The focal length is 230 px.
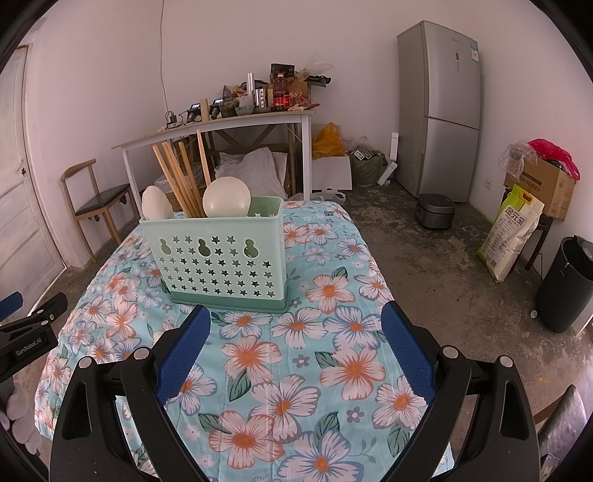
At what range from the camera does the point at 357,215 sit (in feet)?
5.136

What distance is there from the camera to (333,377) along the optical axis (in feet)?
0.692

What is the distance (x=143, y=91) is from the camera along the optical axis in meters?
1.537

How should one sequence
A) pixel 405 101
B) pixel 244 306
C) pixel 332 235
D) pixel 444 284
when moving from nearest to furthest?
pixel 244 306 → pixel 332 235 → pixel 444 284 → pixel 405 101

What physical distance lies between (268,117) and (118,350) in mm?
1011

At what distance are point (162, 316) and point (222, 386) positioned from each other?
143 mm

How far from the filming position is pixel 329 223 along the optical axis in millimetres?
460

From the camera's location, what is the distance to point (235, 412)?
17.9 cm

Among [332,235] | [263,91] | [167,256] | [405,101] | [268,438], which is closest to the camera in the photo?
[268,438]

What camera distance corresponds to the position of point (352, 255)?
38.2cm

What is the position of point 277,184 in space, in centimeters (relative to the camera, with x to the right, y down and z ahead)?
(-11.8, -43.7, 161.8)

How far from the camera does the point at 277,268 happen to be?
10.25 inches

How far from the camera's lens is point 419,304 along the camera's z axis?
2.899 ft

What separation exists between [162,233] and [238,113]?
3.915ft

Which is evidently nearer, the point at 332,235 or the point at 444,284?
the point at 332,235

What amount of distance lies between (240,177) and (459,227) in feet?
5.415

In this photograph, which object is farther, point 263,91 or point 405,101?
point 405,101

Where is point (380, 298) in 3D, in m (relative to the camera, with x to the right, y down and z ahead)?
(0.123, 0.076, 0.301)

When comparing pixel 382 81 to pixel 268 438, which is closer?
pixel 268 438

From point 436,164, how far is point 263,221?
1.886 metres

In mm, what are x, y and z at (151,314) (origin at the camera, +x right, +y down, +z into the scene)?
(-203, 100, 271)

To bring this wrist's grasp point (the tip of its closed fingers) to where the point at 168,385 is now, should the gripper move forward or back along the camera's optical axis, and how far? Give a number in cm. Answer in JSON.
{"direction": "back", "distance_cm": 7.2}

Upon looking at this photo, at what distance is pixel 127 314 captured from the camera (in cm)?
26.6

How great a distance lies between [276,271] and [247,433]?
0.600ft

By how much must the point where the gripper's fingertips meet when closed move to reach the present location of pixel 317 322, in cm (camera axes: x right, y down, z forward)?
(2.9, 6.0, 14.3)

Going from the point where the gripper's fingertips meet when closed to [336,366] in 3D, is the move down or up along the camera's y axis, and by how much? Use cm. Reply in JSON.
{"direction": "down", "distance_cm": 9.6}

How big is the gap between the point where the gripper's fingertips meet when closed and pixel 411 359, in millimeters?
73
